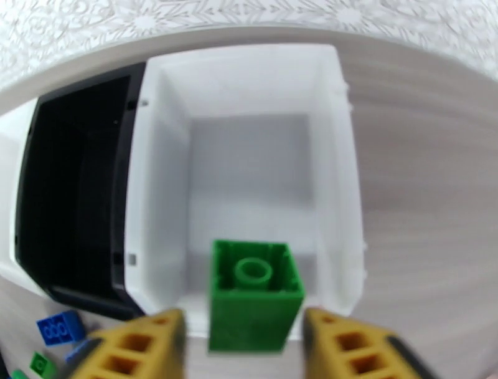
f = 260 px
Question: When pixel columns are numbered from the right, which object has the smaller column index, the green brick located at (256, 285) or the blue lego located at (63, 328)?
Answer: The green brick

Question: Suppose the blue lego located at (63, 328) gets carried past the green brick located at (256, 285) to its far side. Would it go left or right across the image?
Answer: Right

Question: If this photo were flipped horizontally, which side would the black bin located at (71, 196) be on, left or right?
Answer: Right

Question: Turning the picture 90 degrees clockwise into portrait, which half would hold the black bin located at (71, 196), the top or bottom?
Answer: Top

